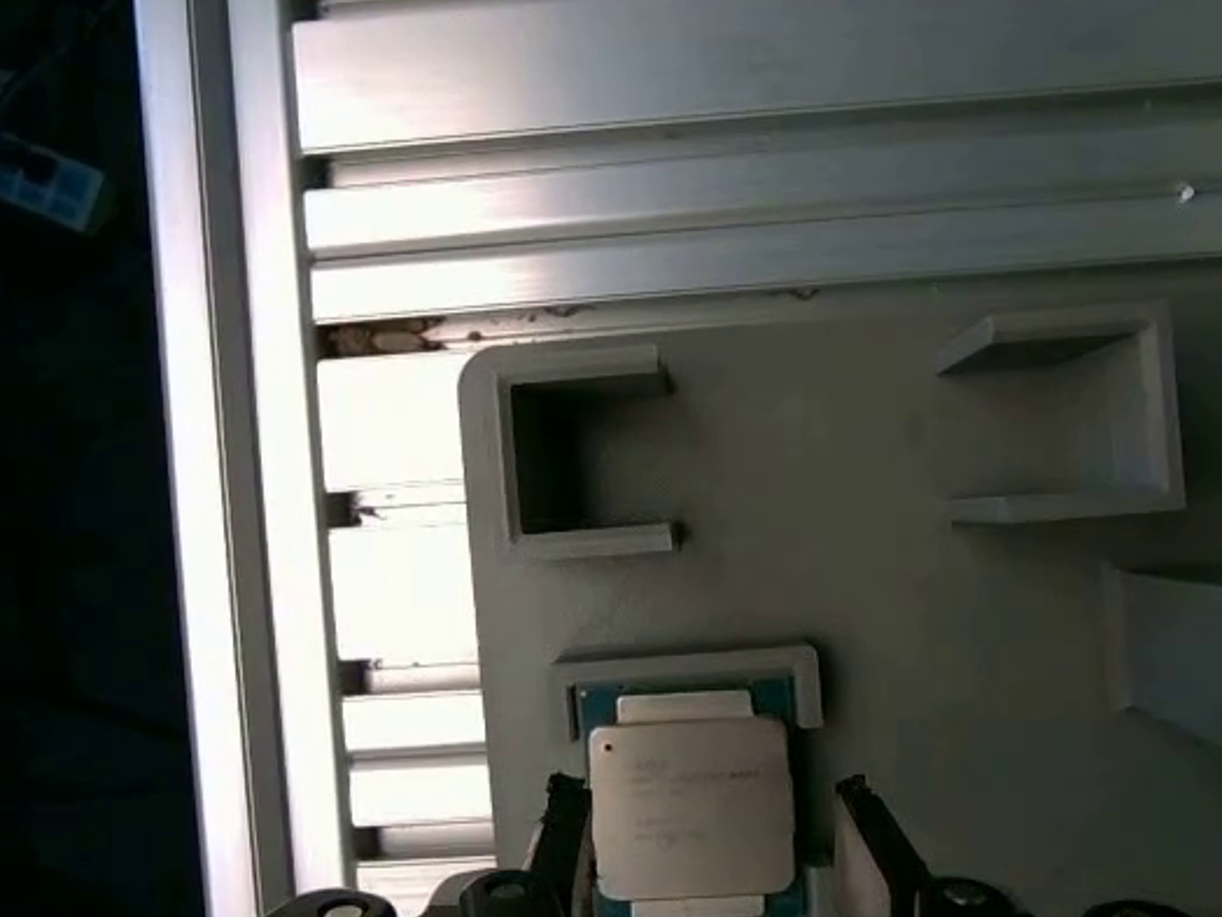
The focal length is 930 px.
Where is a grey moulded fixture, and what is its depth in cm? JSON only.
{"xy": [1069, 400], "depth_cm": 19.9}
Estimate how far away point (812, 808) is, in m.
0.20
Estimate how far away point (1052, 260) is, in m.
0.21
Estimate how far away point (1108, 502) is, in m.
0.17
